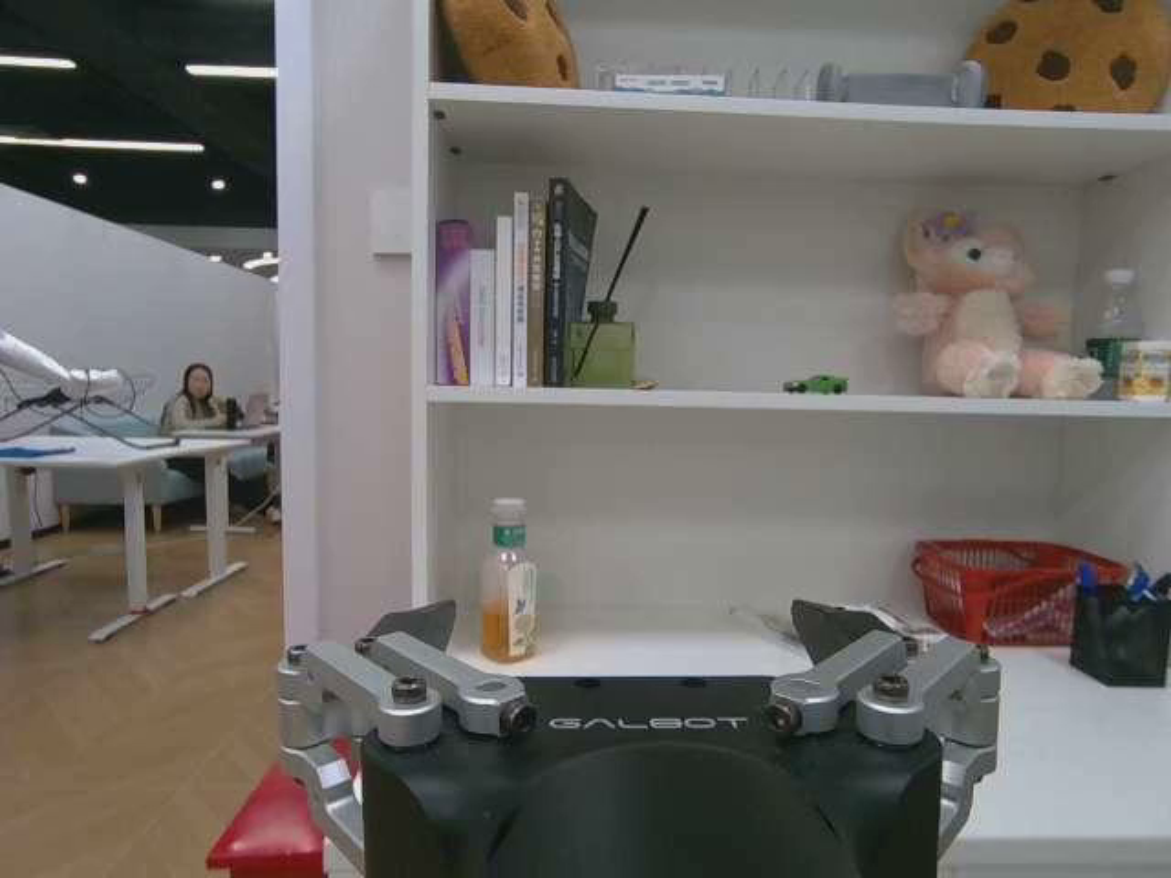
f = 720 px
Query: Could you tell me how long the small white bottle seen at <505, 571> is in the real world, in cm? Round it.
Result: 20 cm
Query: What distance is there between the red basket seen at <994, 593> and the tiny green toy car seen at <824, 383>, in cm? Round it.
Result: 38 cm
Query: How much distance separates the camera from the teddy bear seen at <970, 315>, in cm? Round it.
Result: 100 cm
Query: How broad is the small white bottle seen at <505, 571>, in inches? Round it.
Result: 3 in
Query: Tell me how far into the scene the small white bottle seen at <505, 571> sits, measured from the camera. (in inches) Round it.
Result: 35 in
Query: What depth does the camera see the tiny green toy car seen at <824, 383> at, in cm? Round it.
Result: 93 cm
